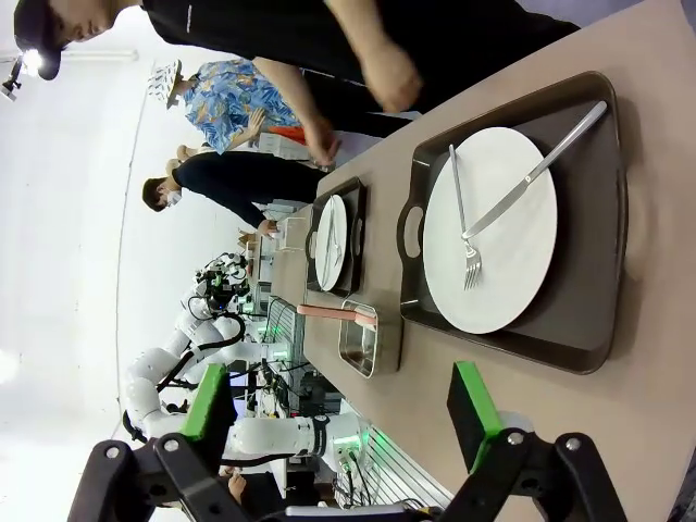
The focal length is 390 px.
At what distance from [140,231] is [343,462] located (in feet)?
13.611

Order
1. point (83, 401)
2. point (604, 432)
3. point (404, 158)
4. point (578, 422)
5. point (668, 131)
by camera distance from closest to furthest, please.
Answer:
point (668, 131) → point (604, 432) → point (578, 422) → point (404, 158) → point (83, 401)

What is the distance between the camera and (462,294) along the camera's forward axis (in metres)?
0.506

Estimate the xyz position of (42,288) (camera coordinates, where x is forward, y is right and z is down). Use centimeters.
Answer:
(376.9, -372.0, 23.8)

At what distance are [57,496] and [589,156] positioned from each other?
6.169 meters

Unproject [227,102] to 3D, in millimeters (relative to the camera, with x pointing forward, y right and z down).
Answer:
(1870, -633, -868)

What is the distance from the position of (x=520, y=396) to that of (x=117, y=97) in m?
5.317

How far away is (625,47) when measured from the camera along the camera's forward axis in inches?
11.06

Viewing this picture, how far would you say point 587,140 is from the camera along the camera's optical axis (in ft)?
1.104

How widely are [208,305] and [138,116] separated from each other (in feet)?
13.580

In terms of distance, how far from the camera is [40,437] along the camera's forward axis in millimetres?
3649

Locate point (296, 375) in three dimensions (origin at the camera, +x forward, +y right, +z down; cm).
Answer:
(228.2, -31.4, 63.5)

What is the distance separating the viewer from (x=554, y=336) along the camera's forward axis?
37.1 centimetres

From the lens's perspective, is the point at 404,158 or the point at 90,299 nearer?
the point at 404,158

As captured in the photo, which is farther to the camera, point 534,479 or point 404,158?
point 404,158

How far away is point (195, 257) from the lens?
4.511m

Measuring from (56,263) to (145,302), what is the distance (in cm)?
127.2

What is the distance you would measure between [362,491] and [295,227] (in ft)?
5.195

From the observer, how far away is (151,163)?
428.3 cm

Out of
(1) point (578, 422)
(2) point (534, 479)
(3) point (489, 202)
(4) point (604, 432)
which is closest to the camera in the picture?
(2) point (534, 479)

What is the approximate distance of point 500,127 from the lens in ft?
1.441

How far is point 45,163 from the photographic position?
3720mm

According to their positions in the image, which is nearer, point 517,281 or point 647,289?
point 647,289
